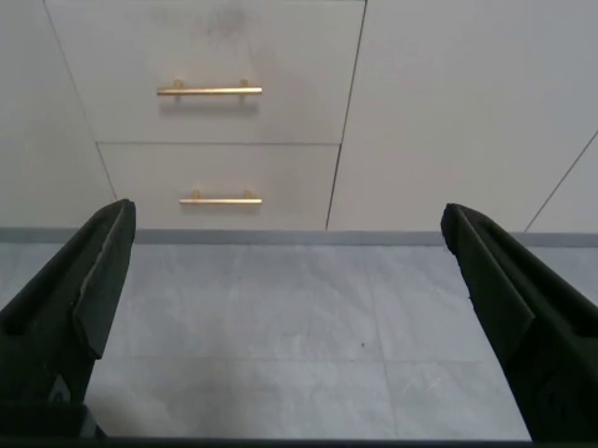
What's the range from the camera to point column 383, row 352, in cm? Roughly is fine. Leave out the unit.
80

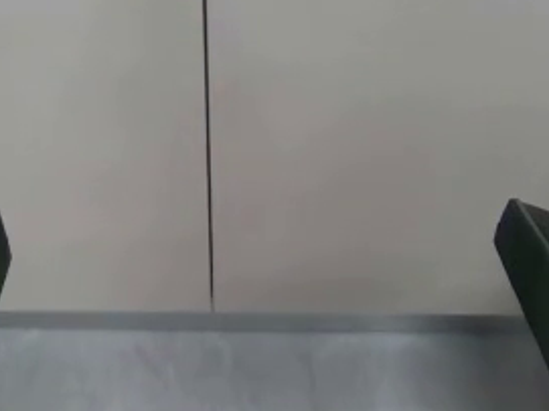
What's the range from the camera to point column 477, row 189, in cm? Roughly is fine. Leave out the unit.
66

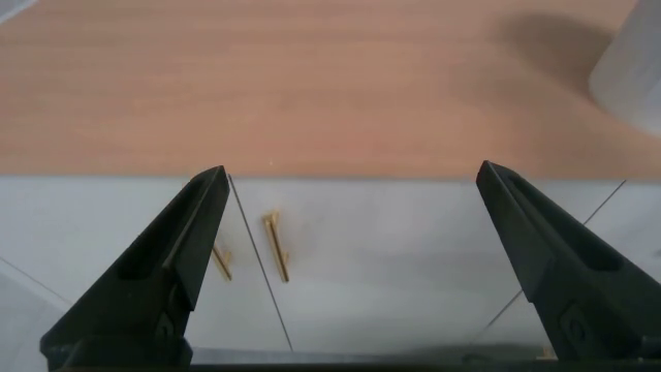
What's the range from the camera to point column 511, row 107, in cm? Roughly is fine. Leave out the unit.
38

